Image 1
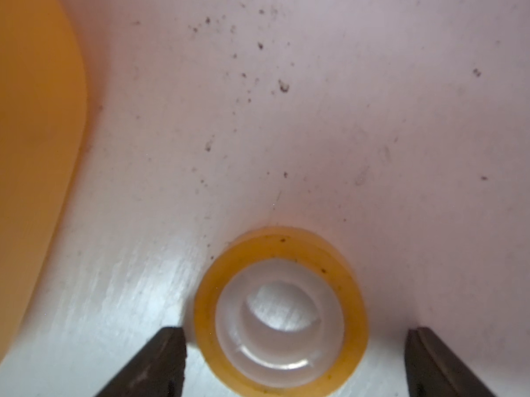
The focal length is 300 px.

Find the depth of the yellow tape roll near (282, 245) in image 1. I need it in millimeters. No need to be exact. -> 87
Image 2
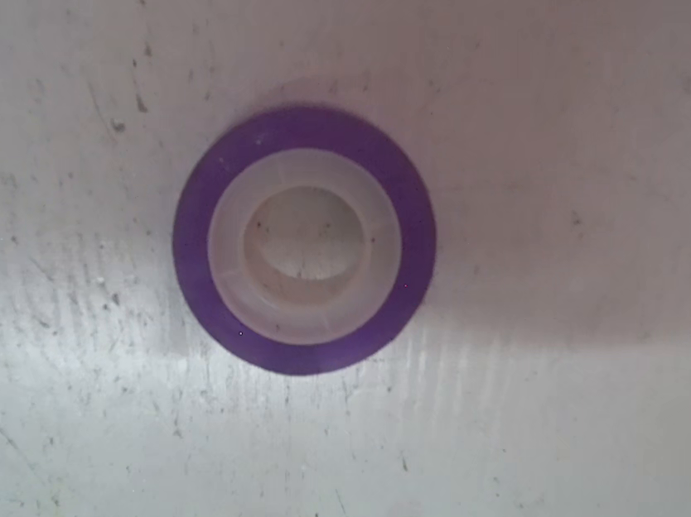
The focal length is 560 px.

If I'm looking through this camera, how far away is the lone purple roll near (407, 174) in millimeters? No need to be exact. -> 112
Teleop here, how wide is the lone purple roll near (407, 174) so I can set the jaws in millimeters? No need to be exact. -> 55
